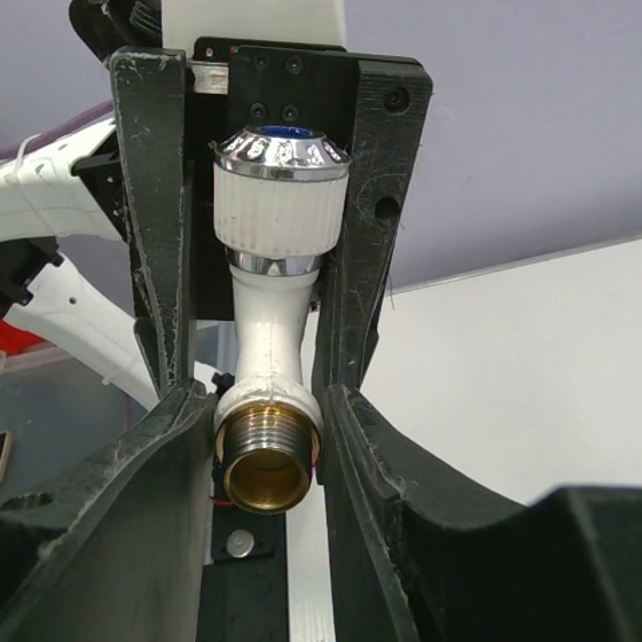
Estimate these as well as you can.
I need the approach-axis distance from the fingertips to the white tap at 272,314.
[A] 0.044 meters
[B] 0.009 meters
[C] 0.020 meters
C
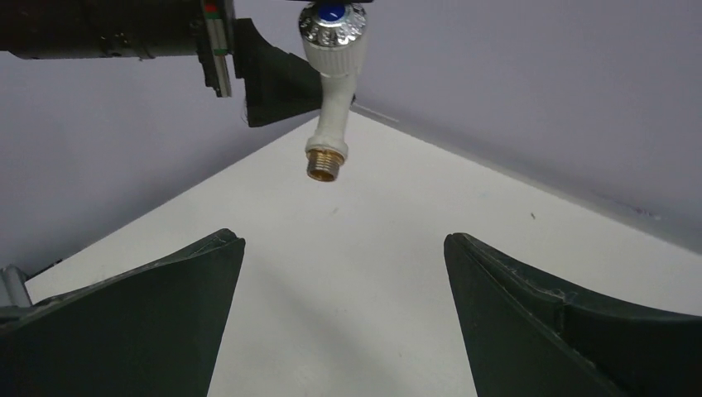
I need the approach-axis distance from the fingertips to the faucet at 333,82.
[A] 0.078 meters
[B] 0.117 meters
B
